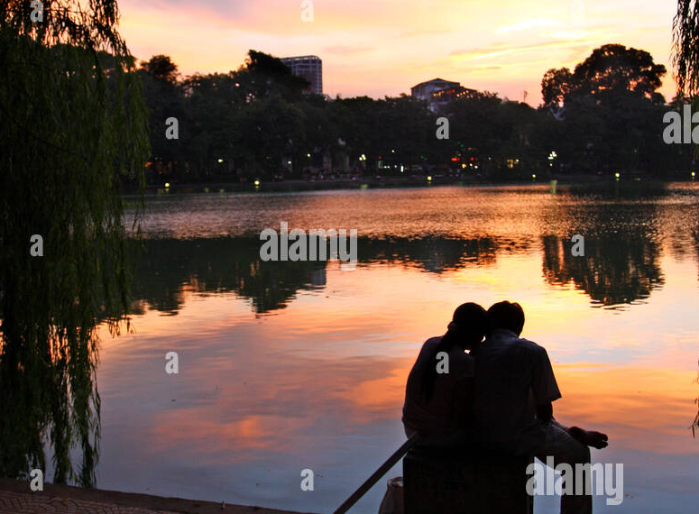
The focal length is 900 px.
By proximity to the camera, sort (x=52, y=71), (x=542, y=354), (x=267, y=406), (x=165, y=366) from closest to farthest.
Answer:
(x=542, y=354), (x=52, y=71), (x=267, y=406), (x=165, y=366)

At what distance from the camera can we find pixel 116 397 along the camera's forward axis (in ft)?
39.9

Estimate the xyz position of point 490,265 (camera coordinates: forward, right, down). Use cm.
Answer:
(2668, 410, 26)

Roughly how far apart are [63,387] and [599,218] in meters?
39.2

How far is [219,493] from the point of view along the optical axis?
8.62m

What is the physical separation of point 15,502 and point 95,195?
2.82 m

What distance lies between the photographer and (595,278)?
77.0 feet

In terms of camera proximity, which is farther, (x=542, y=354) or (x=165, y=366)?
(x=165, y=366)

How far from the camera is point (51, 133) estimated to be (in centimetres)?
759

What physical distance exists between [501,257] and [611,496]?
20692mm

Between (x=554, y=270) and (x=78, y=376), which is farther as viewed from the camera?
(x=554, y=270)

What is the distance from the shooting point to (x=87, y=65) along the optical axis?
812cm

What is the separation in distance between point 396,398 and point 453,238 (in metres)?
24.7

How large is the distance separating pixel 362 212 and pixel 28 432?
1836 inches

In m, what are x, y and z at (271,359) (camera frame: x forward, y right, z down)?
(14.36, -1.26, 1.64)

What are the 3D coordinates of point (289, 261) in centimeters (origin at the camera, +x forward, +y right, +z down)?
(2919, -196, 14)

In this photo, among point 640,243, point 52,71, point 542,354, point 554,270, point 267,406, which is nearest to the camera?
point 542,354

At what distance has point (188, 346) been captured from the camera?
613 inches

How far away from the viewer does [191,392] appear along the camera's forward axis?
487 inches

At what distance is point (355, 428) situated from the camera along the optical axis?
10614mm

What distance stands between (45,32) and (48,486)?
3904 millimetres

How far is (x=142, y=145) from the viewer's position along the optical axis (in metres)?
8.62

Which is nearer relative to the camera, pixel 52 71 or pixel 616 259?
pixel 52 71
